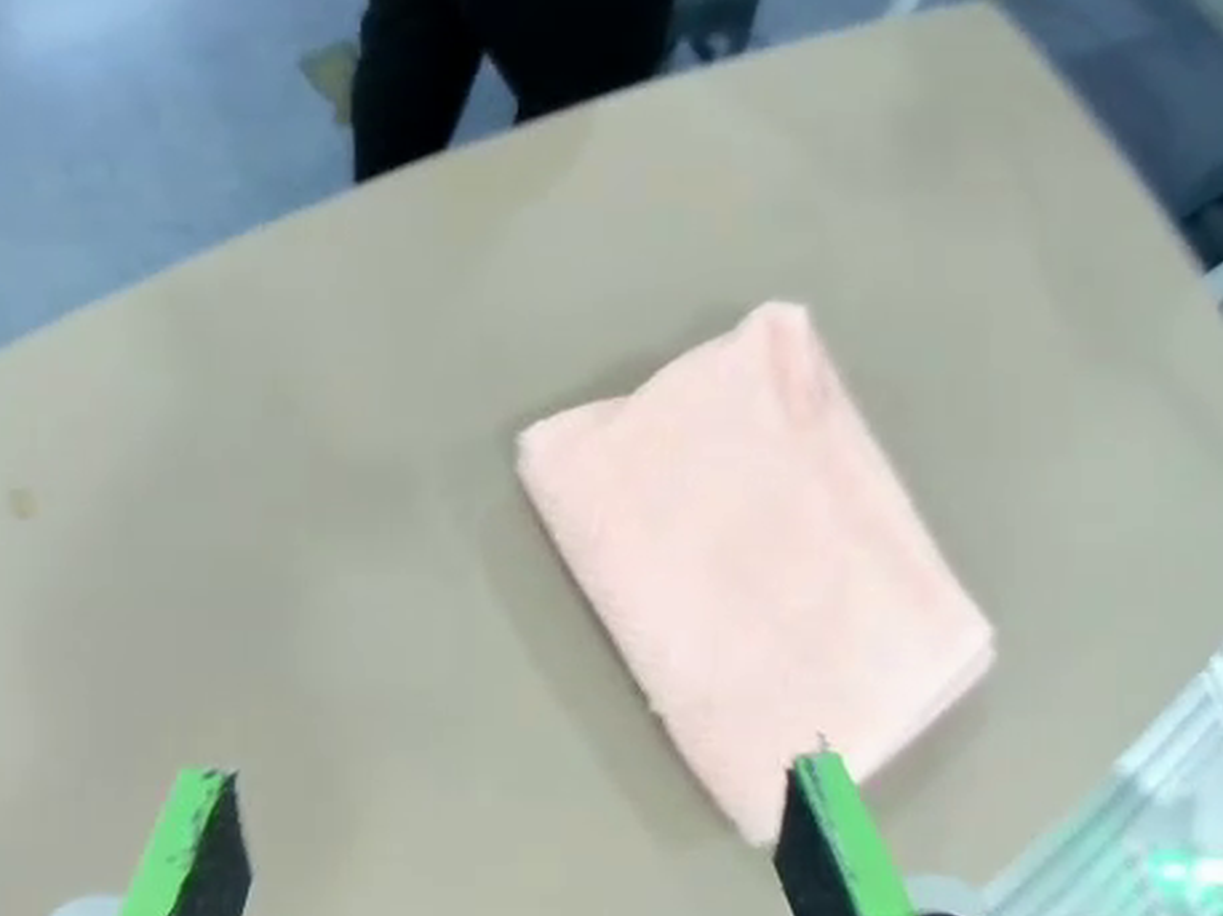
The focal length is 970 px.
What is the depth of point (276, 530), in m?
0.54
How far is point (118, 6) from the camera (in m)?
1.67
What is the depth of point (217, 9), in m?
1.69
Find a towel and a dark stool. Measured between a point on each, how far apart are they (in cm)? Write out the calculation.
Towel: pixel (746, 543), depth ≈ 51.0 cm
Dark stool: pixel (716, 6), depth ≈ 130.3 cm
Gap in the image plane ≈ 80.5 cm
Depth gap = 130.3 - 51.0 = 79.3 cm
Total distance = √(gap in the image plane² + depth gap²) = √(80.5² + 79.3²) = 113.0 cm
